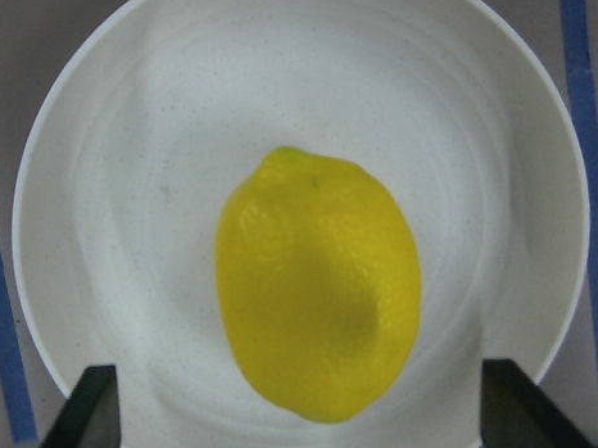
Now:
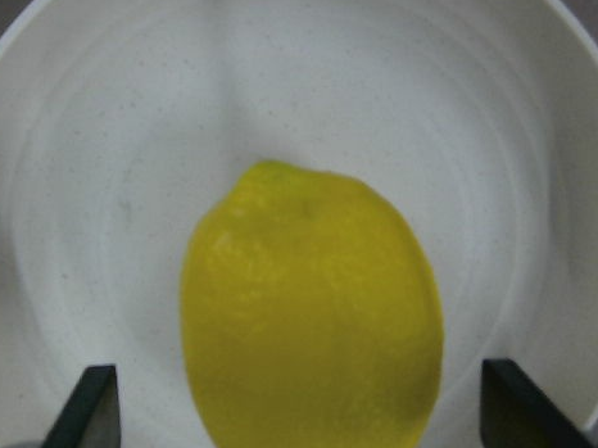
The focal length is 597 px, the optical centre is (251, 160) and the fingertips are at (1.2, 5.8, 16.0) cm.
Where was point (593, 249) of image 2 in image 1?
[545, 227]
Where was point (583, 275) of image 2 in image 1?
[537, 248]
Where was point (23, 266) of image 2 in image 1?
[81, 237]
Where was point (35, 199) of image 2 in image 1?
[92, 183]
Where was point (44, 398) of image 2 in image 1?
[96, 348]
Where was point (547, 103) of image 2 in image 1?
[505, 108]
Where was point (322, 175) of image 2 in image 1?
[327, 158]
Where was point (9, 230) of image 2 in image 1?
[72, 207]
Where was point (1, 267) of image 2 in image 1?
[65, 238]
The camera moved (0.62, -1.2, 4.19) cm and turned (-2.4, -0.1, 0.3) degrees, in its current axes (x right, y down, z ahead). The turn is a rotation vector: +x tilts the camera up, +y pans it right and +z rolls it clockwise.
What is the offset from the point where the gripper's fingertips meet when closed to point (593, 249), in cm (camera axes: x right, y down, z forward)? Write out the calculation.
In image 1: (545, 227)
Lens distortion: small
Without the rotation = (545, 227) rotated by (2.4, 0.1, -0.3) degrees = (545, 200)
Shift in y = 200 - 249 = -49 px
Pixels from centre = 200 - 160 = 40 px
Depth = (focal length * move down - pixels from centre * move ahead) / shift = (597 * (-1.2) - 40 * 4.19) / (-49) = (-716.4 - 167.6) / (-49) = -884 / (-49) = 18.0 cm
Right of the camera = (x - centre x) * depth / focal length = (593 - 251) * 18.0 / 597 = 10.3 cm
Down from the camera = (y - centre y) * depth / focal length = (249 - 160) * 18.0 / 597 = 2.7 cm
Offset = (right, down, depth) - fingertips = (10.3, 2.7, 18.0) - (1.2, 5.8, 16.0) = (9.1, -3.1, 2.0) cm
If I closed now, would that point be between the fingertips? no
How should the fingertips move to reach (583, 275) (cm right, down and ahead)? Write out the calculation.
In image 1: (537, 248)
Lens distortion: small
Without the rotation = (537, 248) rotated by (2.4, 0.1, -0.3) degrees = (537, 221)
Shift in y = 221 - 275 = -54 px
Pixels from centre = 221 - 160 = 61 px
Depth = (focal length * move down - pixels from centre * move ahead) / shift = (597 * (-1.2) - 61 * 4.19) / (-54) = (-716.4 - 255.59) / (-54) = -971.99 / (-54) = 18.0 cm
Right of the camera = (x - centre x) * depth / focal length = (583 - 251) * 18.0 / 597 = 10.0 cm
Down from the camera = (y - centre y) * depth / focal length = (275 - 160) * 18.0 / 597 = 3.5 cm
Offset = (right, down, depth) - fingertips = (10.0, 3.5, 18.0) - (1.2, 5.8, 16.0) = (8.8, -2.3, 2.0) cm
If I closed now, would that point be between the fingertips? no
